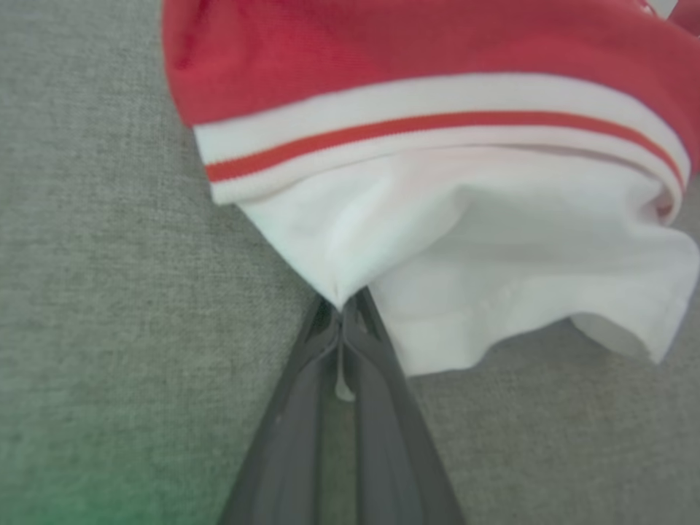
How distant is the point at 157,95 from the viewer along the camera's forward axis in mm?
99

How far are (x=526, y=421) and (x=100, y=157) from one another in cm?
13.3

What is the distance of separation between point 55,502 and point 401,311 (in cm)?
8.5

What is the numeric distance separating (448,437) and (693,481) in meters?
0.085

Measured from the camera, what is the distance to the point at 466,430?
9.0 centimetres

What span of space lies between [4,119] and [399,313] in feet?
0.373

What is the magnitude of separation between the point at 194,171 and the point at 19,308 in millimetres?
51

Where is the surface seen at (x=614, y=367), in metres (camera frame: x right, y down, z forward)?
(0.083, 0.033, 0.110)

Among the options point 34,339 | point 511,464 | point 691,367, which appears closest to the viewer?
point 34,339

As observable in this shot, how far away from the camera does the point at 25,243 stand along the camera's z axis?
0.076 meters

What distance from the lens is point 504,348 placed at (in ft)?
0.331

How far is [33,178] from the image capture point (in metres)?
0.081

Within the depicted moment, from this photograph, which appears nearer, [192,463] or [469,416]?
[192,463]

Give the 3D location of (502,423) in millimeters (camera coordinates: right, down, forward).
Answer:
(41, 43, 93)

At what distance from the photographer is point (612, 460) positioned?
99mm

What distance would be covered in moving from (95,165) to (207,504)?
0.279 ft

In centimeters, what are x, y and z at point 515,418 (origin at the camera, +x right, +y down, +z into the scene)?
(4.5, 4.3, 9.5)

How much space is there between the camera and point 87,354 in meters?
0.072

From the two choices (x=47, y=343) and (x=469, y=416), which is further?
(x=469, y=416)

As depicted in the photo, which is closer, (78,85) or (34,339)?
(34,339)

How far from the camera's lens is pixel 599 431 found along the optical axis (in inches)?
3.97

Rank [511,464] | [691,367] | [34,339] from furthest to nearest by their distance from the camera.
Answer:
1. [691,367]
2. [511,464]
3. [34,339]

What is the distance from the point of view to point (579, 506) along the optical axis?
0.299 feet
